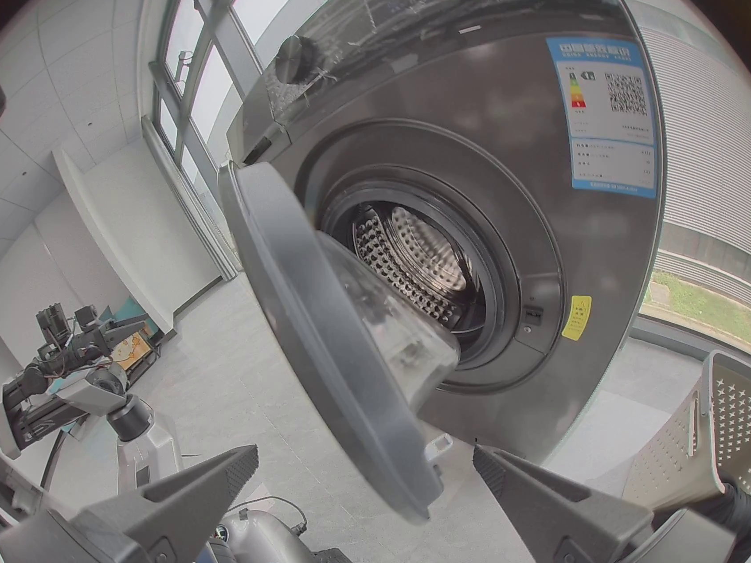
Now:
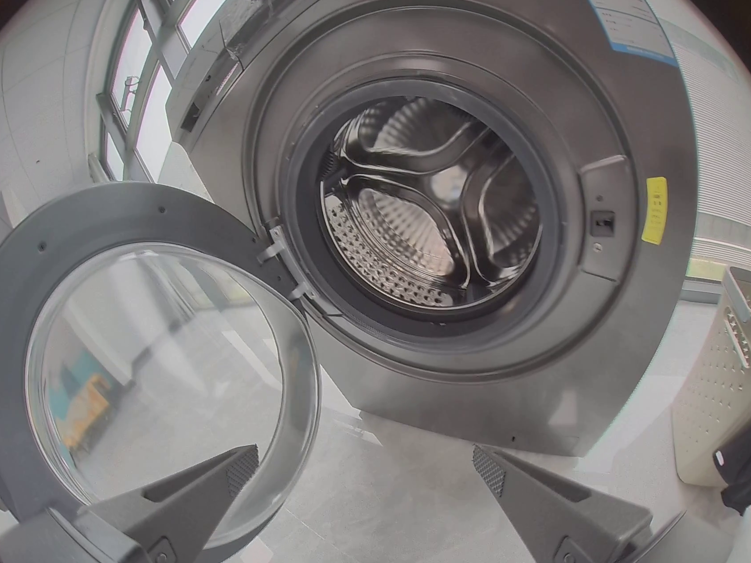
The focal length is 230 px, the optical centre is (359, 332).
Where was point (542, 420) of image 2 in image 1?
[495, 432]
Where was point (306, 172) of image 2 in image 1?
[339, 223]
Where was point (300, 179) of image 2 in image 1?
[334, 230]
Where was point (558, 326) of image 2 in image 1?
[500, 370]
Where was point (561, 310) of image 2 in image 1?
[501, 361]
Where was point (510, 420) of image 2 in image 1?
[473, 425]
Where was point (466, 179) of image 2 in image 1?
hidden
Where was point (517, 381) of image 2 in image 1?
[474, 398]
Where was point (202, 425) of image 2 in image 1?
[237, 378]
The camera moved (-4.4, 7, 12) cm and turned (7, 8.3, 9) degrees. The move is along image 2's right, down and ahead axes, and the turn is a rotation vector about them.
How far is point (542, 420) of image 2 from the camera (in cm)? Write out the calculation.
In image 1: (495, 432)
Lens distortion: too large to triangulate
Depth by eye ≈ 29.5 cm
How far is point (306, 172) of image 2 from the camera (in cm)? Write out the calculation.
In image 1: (339, 223)
Lens distortion: too large to triangulate
Depth by eye ≈ 23.0 cm
